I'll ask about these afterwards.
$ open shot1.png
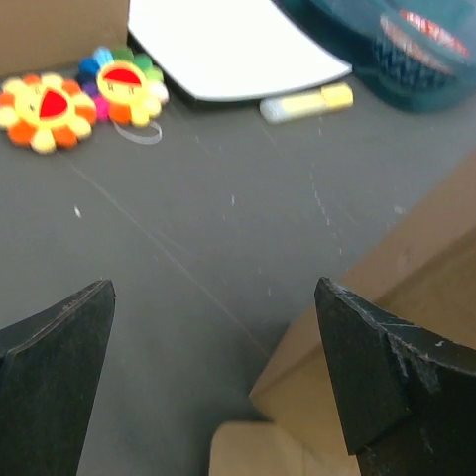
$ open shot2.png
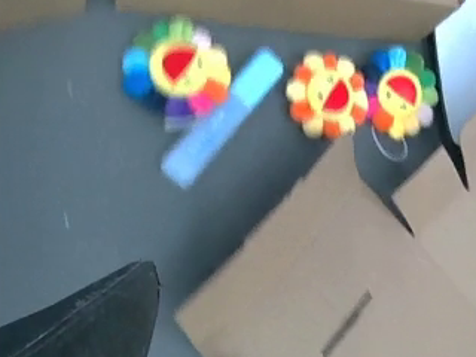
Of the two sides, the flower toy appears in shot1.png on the left.
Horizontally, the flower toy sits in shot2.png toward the right.
